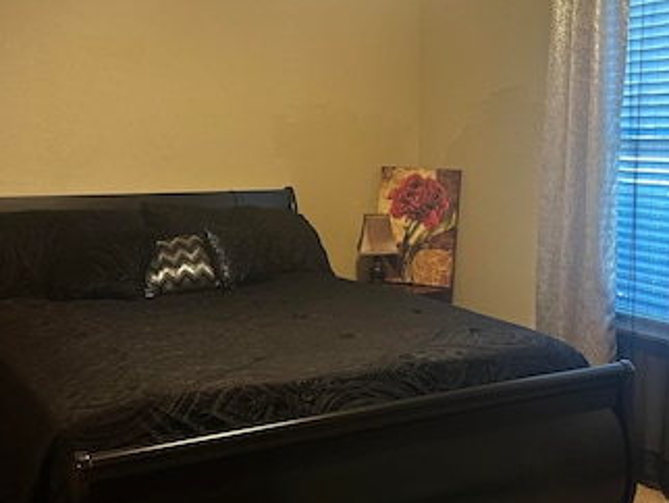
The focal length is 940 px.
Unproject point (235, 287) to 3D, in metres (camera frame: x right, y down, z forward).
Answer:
(-0.39, 0.14, 3.84)

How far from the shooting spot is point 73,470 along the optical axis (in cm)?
202

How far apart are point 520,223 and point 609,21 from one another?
109 cm

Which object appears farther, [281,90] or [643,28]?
[281,90]

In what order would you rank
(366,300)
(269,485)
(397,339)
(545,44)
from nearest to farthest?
1. (269,485)
2. (397,339)
3. (366,300)
4. (545,44)

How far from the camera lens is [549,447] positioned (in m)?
2.56

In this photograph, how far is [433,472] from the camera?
2390 mm

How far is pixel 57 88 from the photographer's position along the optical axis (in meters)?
4.11

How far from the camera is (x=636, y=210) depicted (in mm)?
3576

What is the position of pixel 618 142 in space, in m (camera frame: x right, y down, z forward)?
(1.10, -0.42, 3.56)

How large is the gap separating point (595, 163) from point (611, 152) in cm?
8

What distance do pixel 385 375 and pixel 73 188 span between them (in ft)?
7.23

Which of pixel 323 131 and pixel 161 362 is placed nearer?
pixel 161 362

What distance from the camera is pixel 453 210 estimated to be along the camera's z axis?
463cm

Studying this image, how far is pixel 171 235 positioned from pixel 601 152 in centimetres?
175

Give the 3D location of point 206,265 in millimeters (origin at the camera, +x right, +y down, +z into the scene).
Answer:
(-508, 52, 3839)

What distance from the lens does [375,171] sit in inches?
193

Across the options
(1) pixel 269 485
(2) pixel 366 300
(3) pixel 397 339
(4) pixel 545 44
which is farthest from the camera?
(4) pixel 545 44

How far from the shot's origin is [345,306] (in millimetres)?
3345

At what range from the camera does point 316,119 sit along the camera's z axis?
186 inches

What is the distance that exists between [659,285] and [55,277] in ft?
7.53

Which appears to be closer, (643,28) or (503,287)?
(643,28)

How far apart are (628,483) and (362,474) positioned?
2.88 ft
